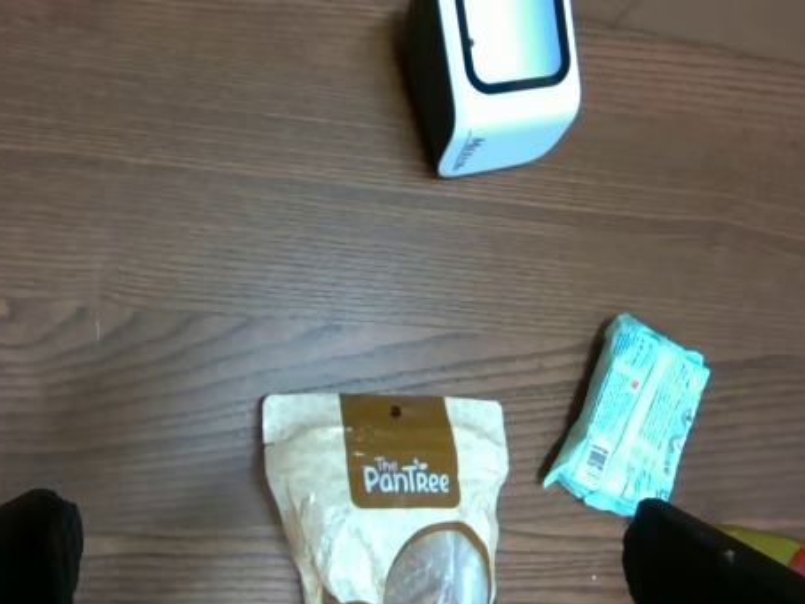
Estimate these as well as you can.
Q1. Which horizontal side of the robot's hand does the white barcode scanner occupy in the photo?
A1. right

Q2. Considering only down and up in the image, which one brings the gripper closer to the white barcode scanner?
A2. up

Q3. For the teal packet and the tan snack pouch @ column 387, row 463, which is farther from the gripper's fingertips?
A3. teal packet

